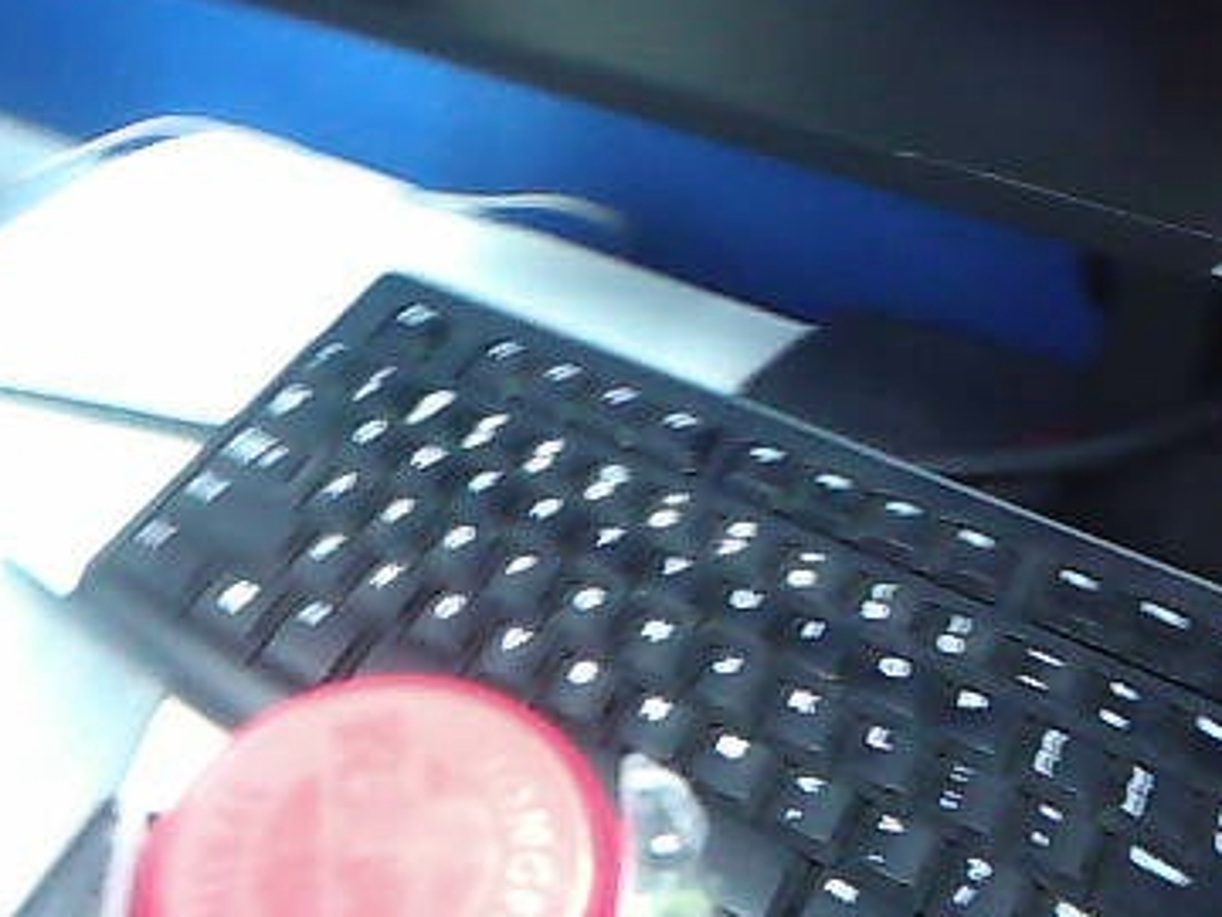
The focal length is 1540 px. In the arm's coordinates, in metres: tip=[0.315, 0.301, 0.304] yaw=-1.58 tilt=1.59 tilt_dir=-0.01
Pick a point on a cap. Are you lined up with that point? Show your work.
Cap: pixel (375, 864)
Spot straight below the gripper: (381, 834)
Error right in the image ≈ 0.001 m
Error up in the image ≈ -0.007 m
Image right, in the arm's axes = (cos(yaw), sin(yaw)) = (cos(-1.58), sin(-1.58)) = (-0.009, -1.000)
Image up, in the arm's axes = (-sin(yaw), cos(yaw)) = (1.000, -0.009)
Move = error right · image right + error up · image up = 0.001 · (-0.009, -1.000) + (-0.007) · (1.000, -0.009) = (-0.007, -0.001) m
Target = tip + move = (0.315, 0.301) + (-0.007, -0.001) = (0.308, 0.300) m
Distance to move = √((-0.007)² + (-0.001)²) = 0.007 m
Lined up (within 0.02 m)? 0.007 < 0.02, so yes
